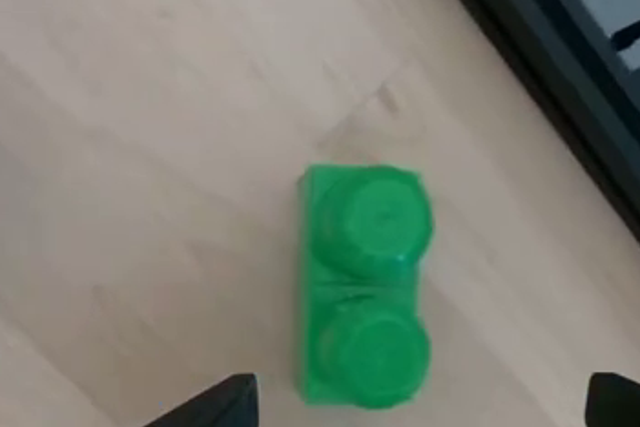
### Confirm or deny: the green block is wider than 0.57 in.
Yes.

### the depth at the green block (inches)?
Estimated at 5.4 in.

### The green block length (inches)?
It's about 2.2 in long.

